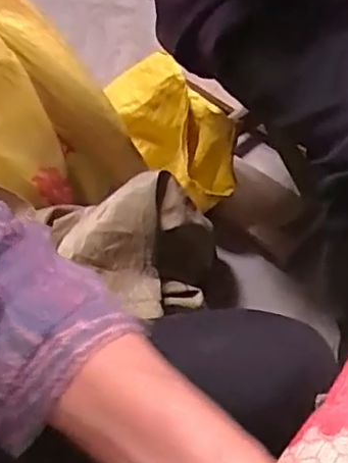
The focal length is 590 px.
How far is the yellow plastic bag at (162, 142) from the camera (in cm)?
96.3
